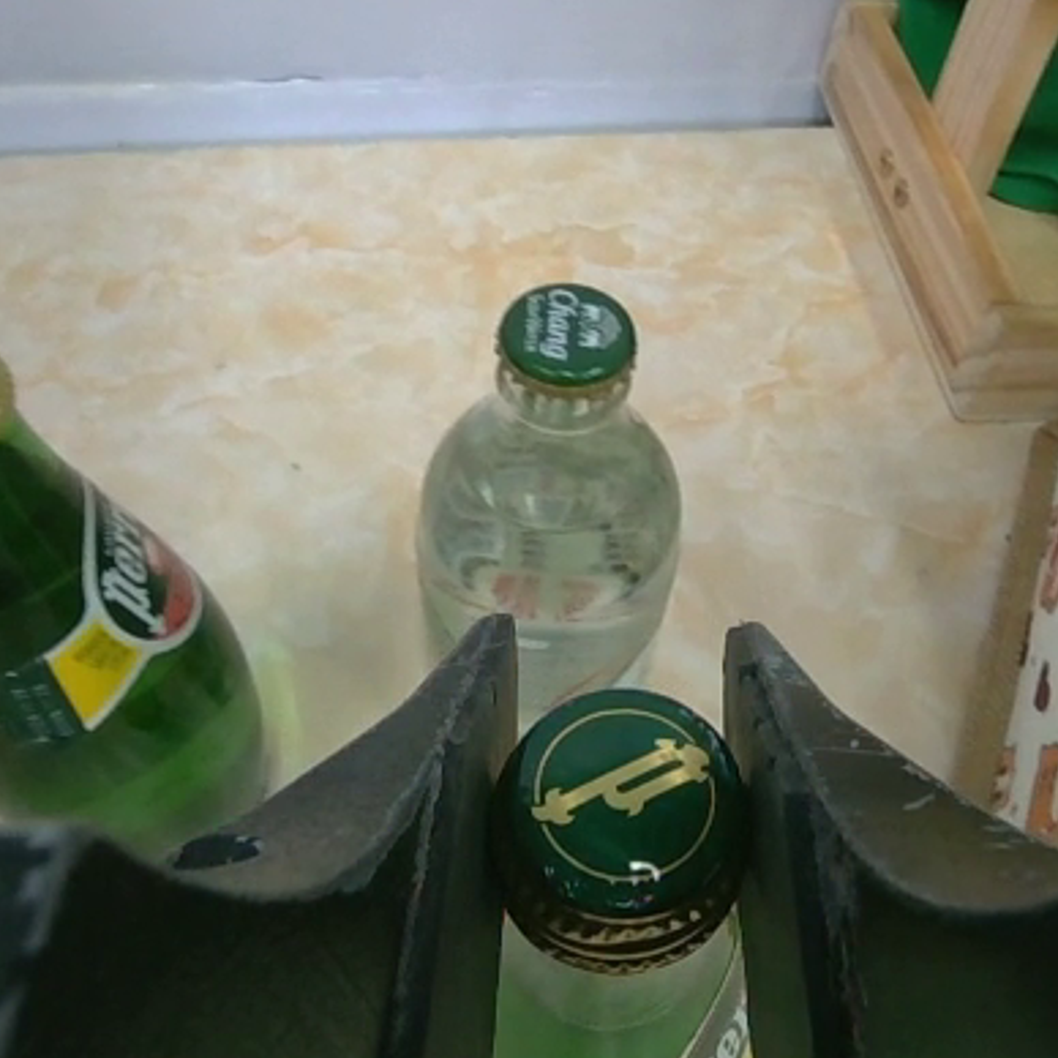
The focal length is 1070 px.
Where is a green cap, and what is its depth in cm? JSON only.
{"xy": [620, 816], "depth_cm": 10.7}
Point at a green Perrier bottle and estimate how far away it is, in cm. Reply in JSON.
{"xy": [80, 666], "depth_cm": 20.9}
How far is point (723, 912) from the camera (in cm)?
11.0
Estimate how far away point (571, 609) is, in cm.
23.9
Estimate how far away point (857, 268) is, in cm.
48.0
